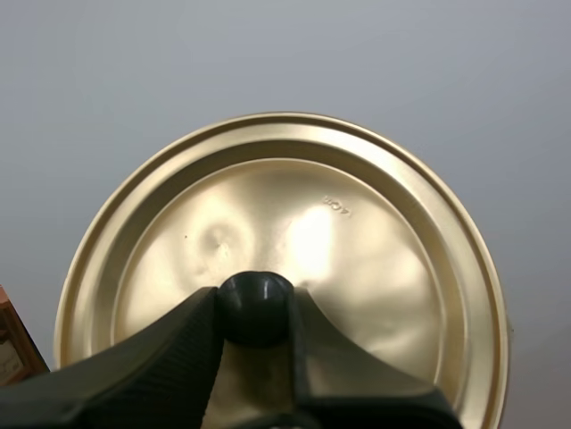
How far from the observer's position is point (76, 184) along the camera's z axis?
45.2 cm

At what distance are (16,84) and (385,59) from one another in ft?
1.491

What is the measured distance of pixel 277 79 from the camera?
41.7cm

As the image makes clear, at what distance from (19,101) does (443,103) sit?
1.728 feet

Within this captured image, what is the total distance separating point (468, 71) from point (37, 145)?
1.788 ft

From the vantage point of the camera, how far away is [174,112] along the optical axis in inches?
16.95

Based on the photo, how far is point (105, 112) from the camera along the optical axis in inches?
17.02

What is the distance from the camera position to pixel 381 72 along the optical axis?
411 mm

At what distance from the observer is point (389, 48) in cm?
40.6

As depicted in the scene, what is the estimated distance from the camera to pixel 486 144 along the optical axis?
0.408 meters

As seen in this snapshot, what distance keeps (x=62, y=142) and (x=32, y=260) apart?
0.175 m

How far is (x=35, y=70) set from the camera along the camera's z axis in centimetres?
42.5

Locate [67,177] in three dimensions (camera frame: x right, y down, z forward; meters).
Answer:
(-0.295, -0.048, 0.451)

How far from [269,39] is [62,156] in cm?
30.5

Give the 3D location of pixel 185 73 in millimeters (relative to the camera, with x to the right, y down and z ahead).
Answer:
(-130, -170, 419)

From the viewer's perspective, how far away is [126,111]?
0.431 metres

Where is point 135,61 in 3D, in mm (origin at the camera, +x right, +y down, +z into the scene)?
(-191, -186, 419)

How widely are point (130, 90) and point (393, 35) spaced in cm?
32.5
